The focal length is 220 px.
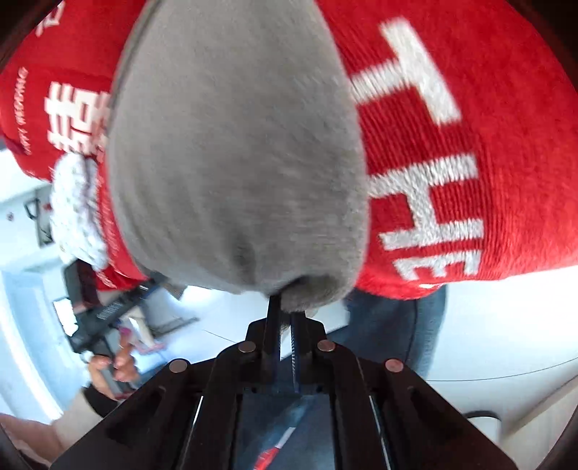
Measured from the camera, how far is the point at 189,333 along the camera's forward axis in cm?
138.0

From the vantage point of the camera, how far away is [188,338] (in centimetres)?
139.5

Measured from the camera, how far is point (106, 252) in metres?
0.644

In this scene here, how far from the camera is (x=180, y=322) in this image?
53.17 inches

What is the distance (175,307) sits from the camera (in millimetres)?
1399

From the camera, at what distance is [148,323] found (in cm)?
123.2

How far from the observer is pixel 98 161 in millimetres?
594

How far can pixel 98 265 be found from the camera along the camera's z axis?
67.8 centimetres
